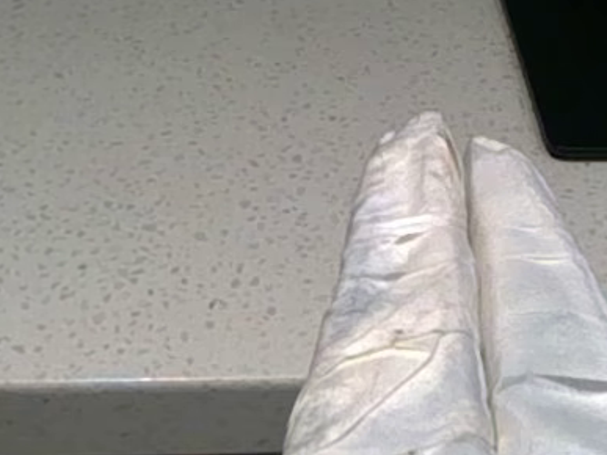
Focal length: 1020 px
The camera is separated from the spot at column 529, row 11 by 15 inches.
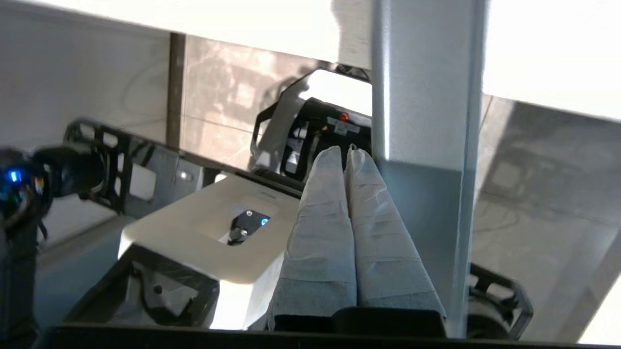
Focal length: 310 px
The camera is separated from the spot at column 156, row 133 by 46 inches.
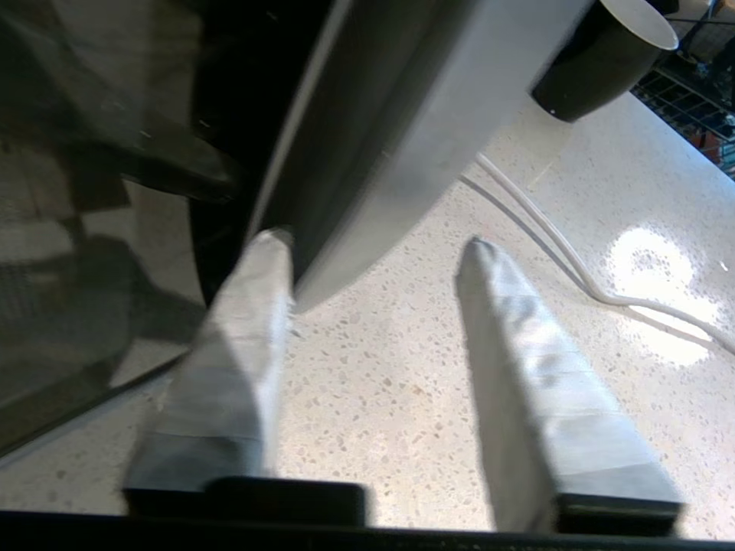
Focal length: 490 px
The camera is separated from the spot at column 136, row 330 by 8 inches.
